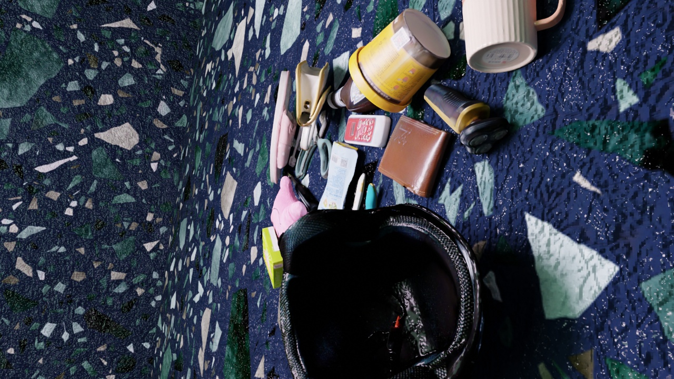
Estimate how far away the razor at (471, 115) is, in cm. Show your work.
Opposite edges: (432, 84), (488, 151)
Physical size across the line of sight ≈ 11.6 cm
Apparent size = sqrt((488 - 432)^2 + (151 - 84)^2) = 87 px
Focal length ≈ 480 px
Depth = focal length * physical size / apparent size = 480 * 11.6 / 87 = 64.0 cm
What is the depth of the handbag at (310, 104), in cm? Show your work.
Opposite edges: (306, 61), (306, 149)
Physical size across the line of sight ≈ 18.6 cm
Apparent size = 149 - 61 = 88 px
Depth = focal length * physical size / apparent size = 480 * 18.6 / 88 = 101.5 cm
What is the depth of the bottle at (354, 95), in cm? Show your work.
Opposite edges: (348, 77), (375, 109)
Physical size across the line of sight ≈ 7.9 cm
Apparent size = sqrt((375 - 348)^2 + (109 - 77)^2) = 42 px
Depth = focal length * physical size / apparent size = 480 * 7.9 / 42 = 90.3 cm
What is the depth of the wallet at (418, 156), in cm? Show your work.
Opposite edges: (426, 124), (402, 185)
Physical size across the line of sight ≈ 10.0 cm
Apparent size = sqrt((426 - 402)^2 + (185 - 124)^2) = 66 px
Depth = focal length * physical size / apparent size = 480 * 10.0 / 66 = 72.7 cm
